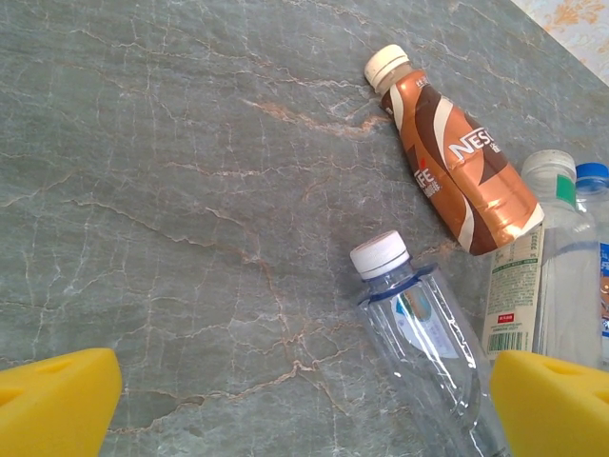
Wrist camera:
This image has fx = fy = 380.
> If you swept your eyes up from the bottom edge of the picture, which of the brown-labelled bottle at x=463, y=173 or the white cap at x=375, y=257 would you come to first?
the white cap
> In a 1x2 grid whose cells are indexed by decreasing x, which cell contains the brown-labelled bottle at x=463, y=173, column 1 or column 0?
column 0
